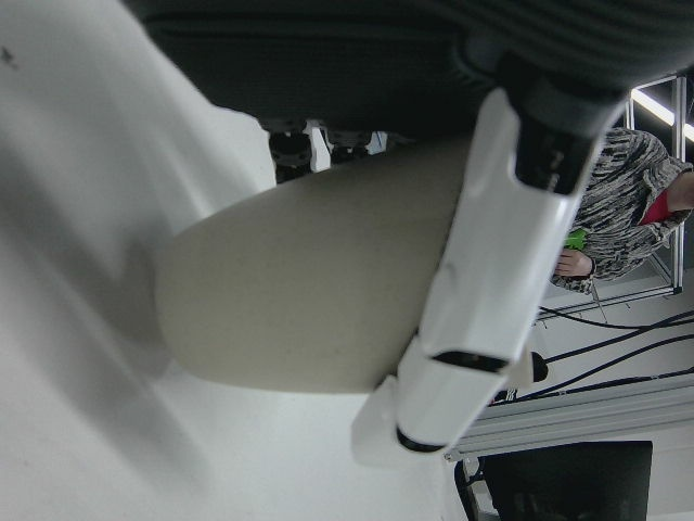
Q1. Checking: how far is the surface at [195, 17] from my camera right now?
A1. 7 cm

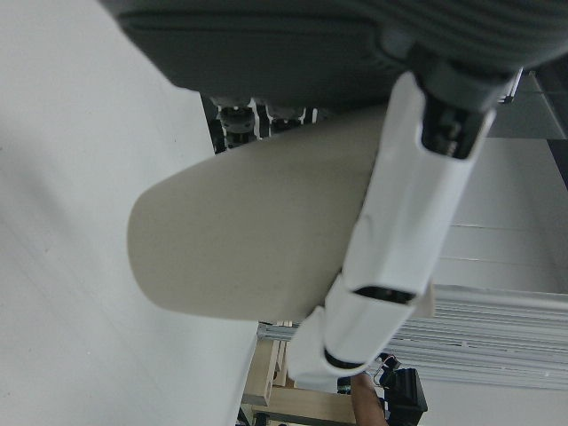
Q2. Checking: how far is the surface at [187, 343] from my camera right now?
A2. 69 cm

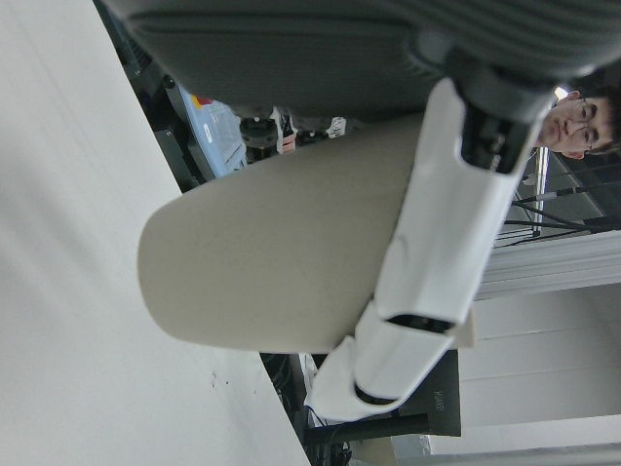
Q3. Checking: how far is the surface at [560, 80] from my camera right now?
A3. 7 cm

